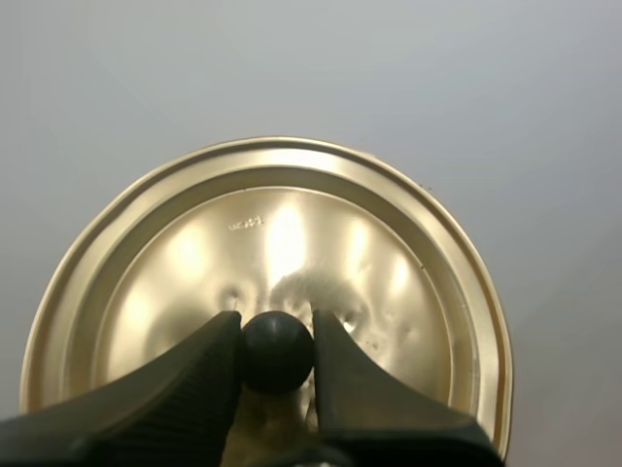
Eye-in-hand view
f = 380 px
The z-distance from the camera to point (298, 103) is 354 millimeters.
Point (201, 22) and point (298, 103) sit about 111 millimeters from each other.
The estimated depth of point (399, 104) from the camera is 364 millimeters.
Measured from the camera, the farther of point (551, 279) and point (201, 22) is point (551, 279).
